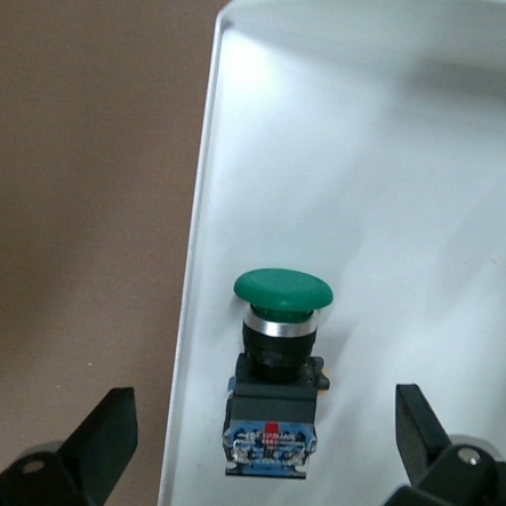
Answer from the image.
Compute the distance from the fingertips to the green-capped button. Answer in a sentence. The distance separating the green-capped button from the fingertips is 0.038 meters.
